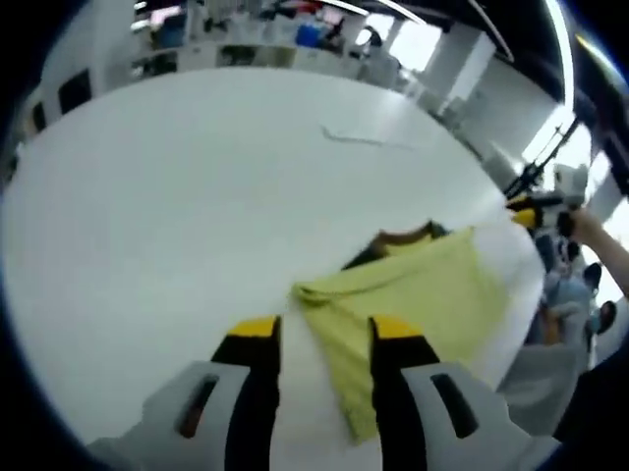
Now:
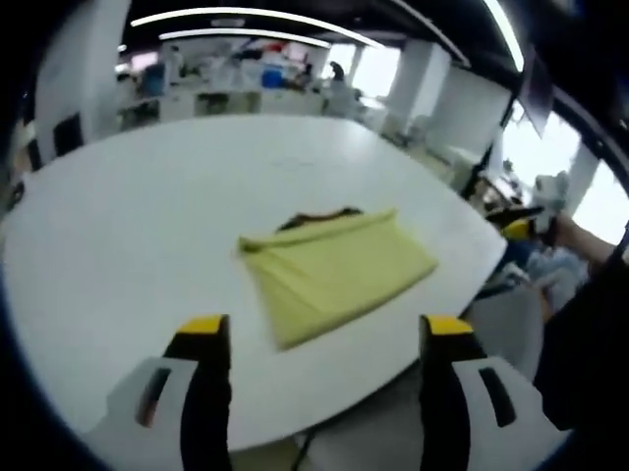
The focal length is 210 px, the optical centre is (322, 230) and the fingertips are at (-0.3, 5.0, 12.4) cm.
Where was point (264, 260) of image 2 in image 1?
[331, 318]
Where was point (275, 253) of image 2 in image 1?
[345, 307]
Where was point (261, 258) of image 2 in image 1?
[327, 316]
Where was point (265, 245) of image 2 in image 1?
[332, 298]
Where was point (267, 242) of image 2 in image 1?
[335, 293]
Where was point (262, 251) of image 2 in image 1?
[328, 306]
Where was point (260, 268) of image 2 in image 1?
[326, 331]
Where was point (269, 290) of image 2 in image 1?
[335, 361]
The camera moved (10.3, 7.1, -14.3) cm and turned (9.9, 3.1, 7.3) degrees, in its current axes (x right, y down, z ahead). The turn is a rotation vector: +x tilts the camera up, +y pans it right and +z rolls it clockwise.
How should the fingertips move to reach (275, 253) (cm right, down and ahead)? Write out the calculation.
Match in image 1: (345, 307)
Lens distortion: small
Without the rotation = (345, 307) rotated by (-9.9, -3.1, -7.3) degrees = (348, 347)
Shift in y = 347 - 253 = 94 px
Pixels from centre = 347 - 230 = 117 px
Depth = (focal length * move down - pixels from centre * move ahead) / shift = (210 * 7.1 - 117 * (-14.3)) / 94 = (1491 - (-1673.1)) / 94 = 3164.1 / 94 = 33.7 cm
Right of the camera ~ -7.7 cm
Down from the camera ~ 3.7 cm
Offset = (right, down, depth) - fingertips = (-7.7, 3.7, 33.7) - (-0.3, 5.0, 12.4) = (-7.4, -1.3, 21.3) cm
Between the fingers? no
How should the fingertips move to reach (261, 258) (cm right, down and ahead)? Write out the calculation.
Match in image 1: (327, 316)
Lens distortion: small
Without the rotation = (327, 316) rotated by (-9.9, -3.1, -7.3) degrees = (330, 361)
Shift in y = 361 - 258 = 103 px
Pixels from centre = 361 - 230 = 131 px
Depth = (focal length * move down - pixels from centre * move ahead) / shift = (210 * 7.1 - 131 * (-14.3)) / 103 = (1491 - (-1873.3)) / 103 = 3364.3 / 103 = 32.7 cm
Right of the camera ~ -9.8 cm
Down from the camera ~ 4.5 cm
Offset = (right, down, depth) - fingertips = (-9.8, 4.5, 32.7) - (-0.3, 5.0, 12.4) = (-9.5, -0.5, 20.3) cm
Between the fingers? no
